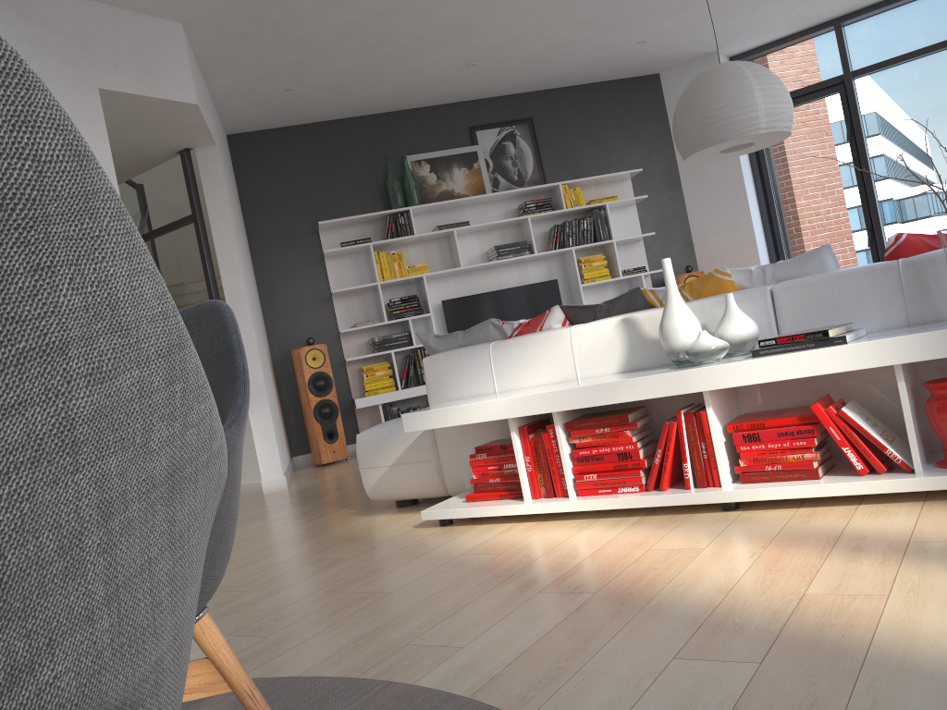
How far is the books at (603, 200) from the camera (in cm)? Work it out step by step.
Edge pixels: (588, 202), (617, 197)
Real span: about 27.9 cm
Span in the image = sqrt((617 - 588)^2 + (202 - 197)^2) = 29 px
Focal length: about 820 px
Distance from the camera = focal length * real span / span in the image = 820 * 27.9 / 29 = 788.9 cm
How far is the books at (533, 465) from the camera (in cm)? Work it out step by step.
Edge pixels: (536, 420), (533, 499)
Real span: about 31.8 cm
Span in the image = sqrt((536 - 533)^2 + (499 - 420)^2) = 79 px
Distance from the camera = focal length * real span / span in the image = 820 * 31.8 / 79 = 330.1 cm
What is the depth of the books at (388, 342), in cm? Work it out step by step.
Edge pixels: (370, 345), (411, 338)
Real span: about 36.9 cm
Span in the image = sqrt((411 - 370)^2 + (345 - 338)^2) = 42 px
Distance from the camera = focal length * real span / span in the image = 820 * 36.9 / 42 = 720.4 cm
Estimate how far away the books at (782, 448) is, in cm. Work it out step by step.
Edge pixels: (737, 451), (826, 444)
Real span: about 30.3 cm
Span in the image = sqrt((826 - 737)^2 + (451 - 444)^2) = 89 px
Distance from the camera = focal length * real span / span in the image = 820 * 30.3 / 89 = 279.2 cm
